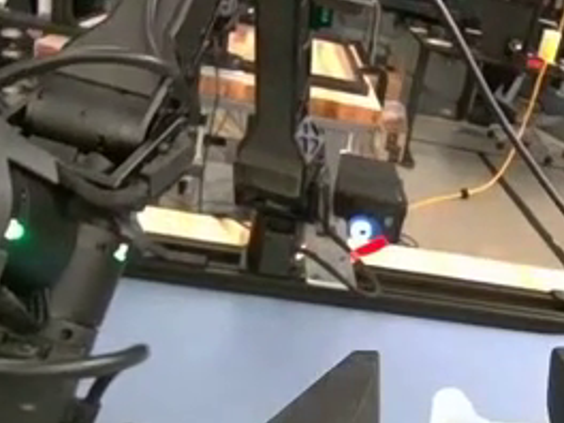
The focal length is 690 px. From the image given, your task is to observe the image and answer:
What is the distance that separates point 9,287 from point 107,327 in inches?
11.70

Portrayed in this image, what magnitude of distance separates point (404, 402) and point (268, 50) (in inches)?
12.02

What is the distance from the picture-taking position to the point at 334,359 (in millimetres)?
600

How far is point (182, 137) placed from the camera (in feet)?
1.204

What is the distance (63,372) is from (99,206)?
0.078m

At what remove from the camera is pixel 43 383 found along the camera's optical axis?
0.300 metres

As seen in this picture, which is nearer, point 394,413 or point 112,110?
point 112,110

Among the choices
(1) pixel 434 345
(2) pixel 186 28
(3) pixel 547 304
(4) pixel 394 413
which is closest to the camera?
(2) pixel 186 28

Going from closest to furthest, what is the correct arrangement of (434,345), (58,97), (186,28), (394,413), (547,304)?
(58,97)
(186,28)
(394,413)
(434,345)
(547,304)

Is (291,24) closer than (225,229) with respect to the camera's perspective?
Yes

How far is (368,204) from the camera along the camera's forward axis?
213.5 cm

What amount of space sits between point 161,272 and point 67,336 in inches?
13.87

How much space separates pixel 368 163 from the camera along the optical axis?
2.441 metres

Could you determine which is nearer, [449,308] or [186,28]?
[186,28]

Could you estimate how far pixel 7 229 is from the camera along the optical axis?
0.971 feet

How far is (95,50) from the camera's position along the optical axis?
35.0cm

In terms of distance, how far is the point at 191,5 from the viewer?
1.252 ft

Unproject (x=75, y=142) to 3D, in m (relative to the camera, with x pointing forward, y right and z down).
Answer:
(0.338, -0.090, -0.030)

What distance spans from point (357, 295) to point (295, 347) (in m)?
0.109

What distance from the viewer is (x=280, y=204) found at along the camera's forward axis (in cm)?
68.0

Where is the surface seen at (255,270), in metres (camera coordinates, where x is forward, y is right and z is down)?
(0.701, -0.023, 0.058)

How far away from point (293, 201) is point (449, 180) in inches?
137.19

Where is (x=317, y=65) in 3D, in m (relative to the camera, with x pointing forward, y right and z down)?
(1.928, 0.103, -0.393)
